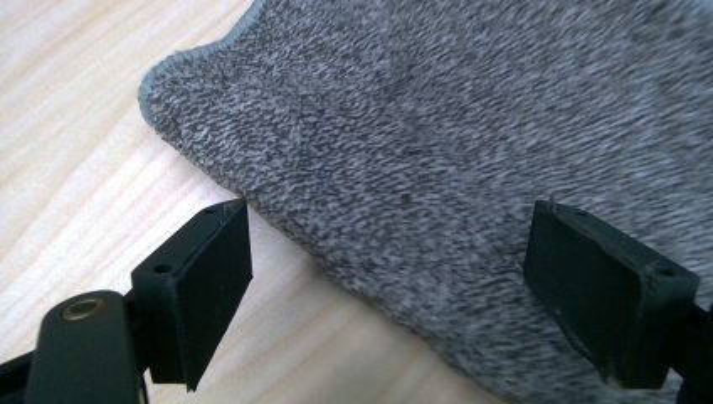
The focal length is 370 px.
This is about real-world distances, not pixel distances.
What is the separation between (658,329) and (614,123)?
75 millimetres

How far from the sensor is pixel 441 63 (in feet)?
0.42

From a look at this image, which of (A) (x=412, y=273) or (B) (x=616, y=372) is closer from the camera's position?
(B) (x=616, y=372)

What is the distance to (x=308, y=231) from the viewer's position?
10.0 centimetres

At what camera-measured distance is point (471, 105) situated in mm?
121

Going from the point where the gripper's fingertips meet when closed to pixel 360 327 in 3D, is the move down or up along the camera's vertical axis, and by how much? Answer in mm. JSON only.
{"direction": "down", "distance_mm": 33}

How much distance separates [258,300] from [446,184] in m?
0.07

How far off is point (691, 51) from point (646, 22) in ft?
0.06

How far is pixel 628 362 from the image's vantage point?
0.213ft

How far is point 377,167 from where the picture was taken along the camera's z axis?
11.1cm

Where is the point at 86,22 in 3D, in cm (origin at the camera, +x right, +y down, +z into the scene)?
(-11.8, -7.9, 15.9)

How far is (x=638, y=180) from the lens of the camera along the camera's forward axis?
4.14 inches

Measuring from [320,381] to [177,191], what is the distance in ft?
0.28

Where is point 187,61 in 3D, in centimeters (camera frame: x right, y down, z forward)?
(-5.6, -4.6, 11.9)

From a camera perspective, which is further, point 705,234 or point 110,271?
point 110,271

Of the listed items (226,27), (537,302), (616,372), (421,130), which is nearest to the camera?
(616,372)

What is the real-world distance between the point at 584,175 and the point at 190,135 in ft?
0.39

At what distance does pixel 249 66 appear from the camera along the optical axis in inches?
4.98

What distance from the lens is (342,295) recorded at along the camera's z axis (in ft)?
0.40

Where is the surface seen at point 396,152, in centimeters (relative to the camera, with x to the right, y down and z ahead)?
(1.2, -1.5, 11.3)

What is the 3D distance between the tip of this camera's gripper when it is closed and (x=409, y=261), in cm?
1.6

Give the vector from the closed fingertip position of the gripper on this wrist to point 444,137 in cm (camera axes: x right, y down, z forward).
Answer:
(1.9, -2.8, 0.3)

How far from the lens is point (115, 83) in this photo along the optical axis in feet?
0.49

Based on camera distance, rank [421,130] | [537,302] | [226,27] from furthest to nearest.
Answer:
[226,27]
[421,130]
[537,302]

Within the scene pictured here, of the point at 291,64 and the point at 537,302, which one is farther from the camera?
the point at 291,64

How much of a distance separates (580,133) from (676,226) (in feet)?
0.12

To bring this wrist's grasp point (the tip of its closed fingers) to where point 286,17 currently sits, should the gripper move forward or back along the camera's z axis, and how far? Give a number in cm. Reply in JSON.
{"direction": "forward", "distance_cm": 2.2}
